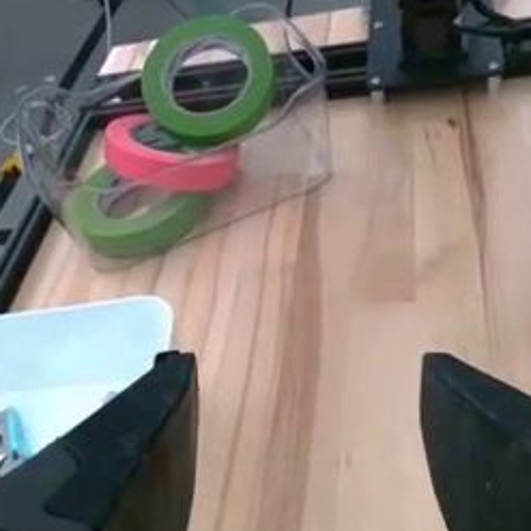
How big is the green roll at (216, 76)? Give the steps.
Real size ≈ 11.7 cm
Opposite edges: (146, 107), (269, 54)
Size in the image = √((269 − 146)² + (107 − 54)²) = 134 px
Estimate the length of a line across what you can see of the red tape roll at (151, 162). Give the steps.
Real size ≈ 11.3 cm
Opposite edges: (106, 135), (228, 182)
Size in the image = √((228 − 106)² + (182 − 135)²) = 131 px
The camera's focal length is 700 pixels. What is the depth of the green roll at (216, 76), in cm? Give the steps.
Distance = focal length × real size / size in the image = 700 × 11.7 / 134 = 61.1 cm
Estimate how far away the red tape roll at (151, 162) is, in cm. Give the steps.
Distance = focal length × real size / size in the image = 700 × 11.3 / 131 = 60.4 cm
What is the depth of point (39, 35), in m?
3.122
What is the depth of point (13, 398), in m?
0.516
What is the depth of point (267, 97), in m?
0.604
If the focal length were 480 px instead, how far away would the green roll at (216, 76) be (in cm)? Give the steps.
Distance = focal length × real size / size in the image = 480 × 11.7 / 134 = 41.9 cm
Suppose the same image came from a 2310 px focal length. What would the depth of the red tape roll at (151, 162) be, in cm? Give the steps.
Distance = focal length × real size / size in the image = 2310 × 11.3 / 131 = 199.3 cm
